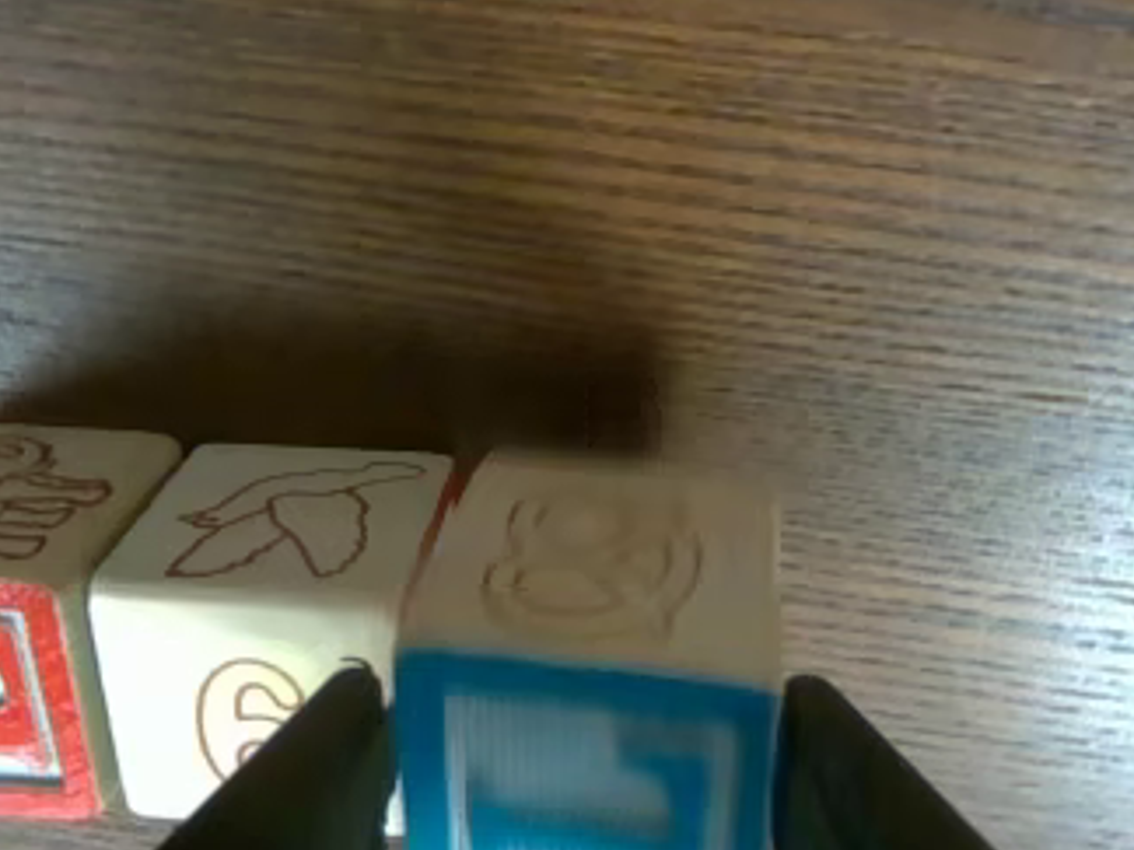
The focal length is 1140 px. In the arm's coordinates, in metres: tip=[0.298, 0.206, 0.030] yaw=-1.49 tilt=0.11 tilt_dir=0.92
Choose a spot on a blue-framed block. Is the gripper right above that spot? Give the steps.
Blue-framed block: pixel (579, 771)
Going straight down, the gripper lands at: (572, 732)
Offset right in the image ≈ 0.001 m
Offset up in the image ≈ 0.001 m
Image right, in the arm's axes = (cos(yaw), sin(yaw)) = (cos(-1.49), sin(-1.49)) = (0.081, -0.997)
Image up, in the arm's axes = (-sin(yaw), cos(yaw)) = (0.997, 0.081)
Move = offset right * image right + offset up * image up = 0.001 * (0.081, -0.997) + 0.001 * (0.997, 0.081) = (0.001, -0.001) m
Goal = tip + move = (0.298, 0.206) + (0.001, -0.001) = (0.299, 0.205) m
Distance to move = sqrt(0.001^2 + (-0.001)^2) = 0.001 m
Lined up (within 0.02 m)? 0.001 < 0.02, so yes
